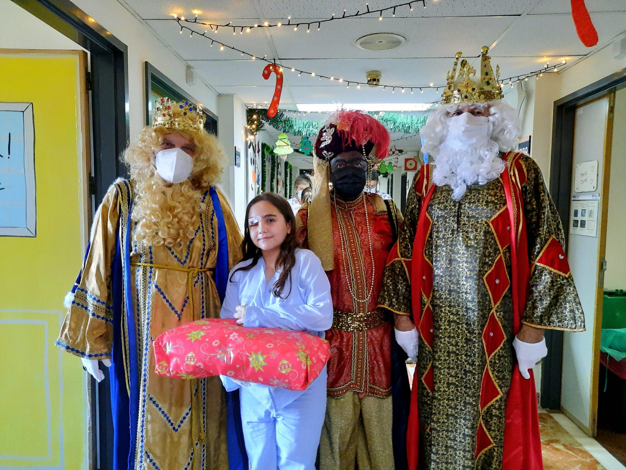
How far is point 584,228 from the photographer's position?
3072 mm

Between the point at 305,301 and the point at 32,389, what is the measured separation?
5.74 feet

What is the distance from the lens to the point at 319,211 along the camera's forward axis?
185cm

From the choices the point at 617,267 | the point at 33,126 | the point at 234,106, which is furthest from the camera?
the point at 234,106

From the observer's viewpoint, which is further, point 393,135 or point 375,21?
point 393,135

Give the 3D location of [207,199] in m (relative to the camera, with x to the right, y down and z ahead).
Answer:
(-0.46, -0.15, 1.88)

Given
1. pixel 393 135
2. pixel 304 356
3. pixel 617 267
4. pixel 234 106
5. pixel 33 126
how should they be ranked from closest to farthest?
pixel 304 356 < pixel 33 126 < pixel 617 267 < pixel 234 106 < pixel 393 135

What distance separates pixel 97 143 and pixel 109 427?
1538 mm

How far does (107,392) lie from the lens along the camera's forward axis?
2.34 metres

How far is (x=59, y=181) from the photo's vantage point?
2.24 m

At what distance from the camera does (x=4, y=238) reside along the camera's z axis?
226 cm

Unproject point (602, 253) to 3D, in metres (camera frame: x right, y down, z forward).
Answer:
(1.95, 0.13, 2.92)

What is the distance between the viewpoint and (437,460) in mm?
1719

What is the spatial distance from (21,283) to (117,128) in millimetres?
964

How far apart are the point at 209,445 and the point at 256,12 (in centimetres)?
224

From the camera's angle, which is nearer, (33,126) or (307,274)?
(307,274)

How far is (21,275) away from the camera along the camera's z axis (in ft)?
7.47

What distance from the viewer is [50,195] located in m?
2.25

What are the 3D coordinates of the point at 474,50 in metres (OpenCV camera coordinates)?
(1.13, -1.29, 3.03)

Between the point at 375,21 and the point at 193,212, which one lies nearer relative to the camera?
the point at 193,212

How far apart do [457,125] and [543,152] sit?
203 centimetres

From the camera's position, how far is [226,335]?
4.72 feet

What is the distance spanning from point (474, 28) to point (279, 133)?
15.7 ft
